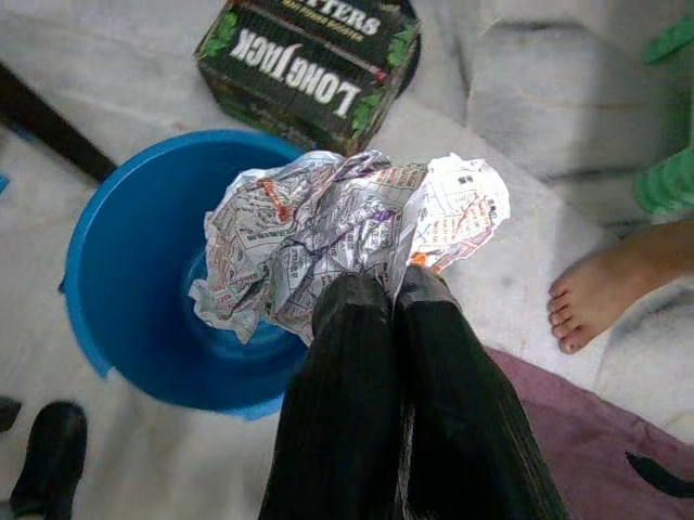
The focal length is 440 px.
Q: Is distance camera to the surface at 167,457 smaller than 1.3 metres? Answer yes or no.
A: Yes
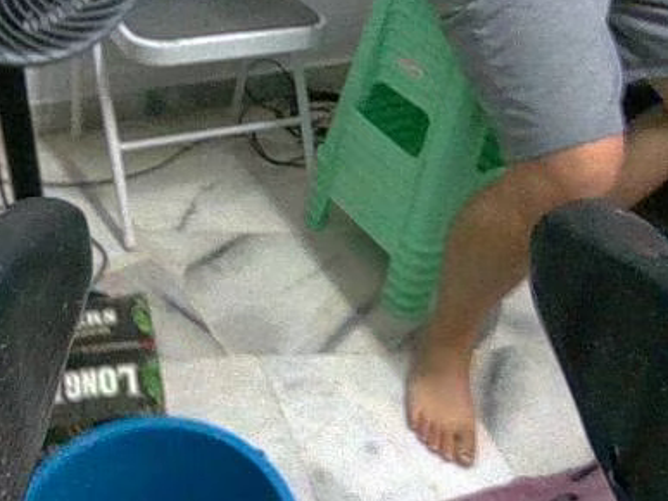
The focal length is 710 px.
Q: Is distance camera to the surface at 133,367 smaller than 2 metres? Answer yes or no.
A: Yes
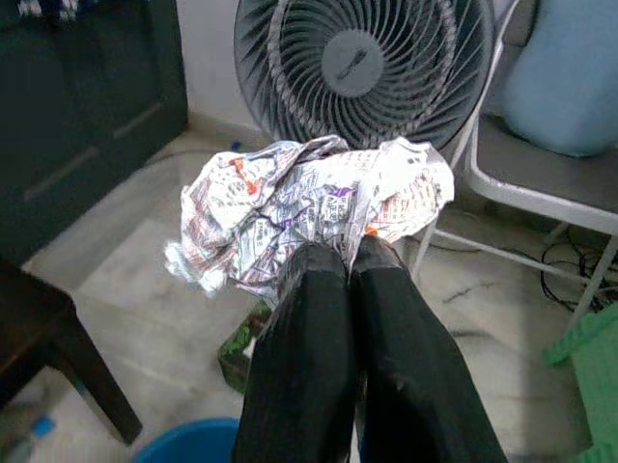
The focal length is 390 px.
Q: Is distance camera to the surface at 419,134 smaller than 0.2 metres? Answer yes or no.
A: No
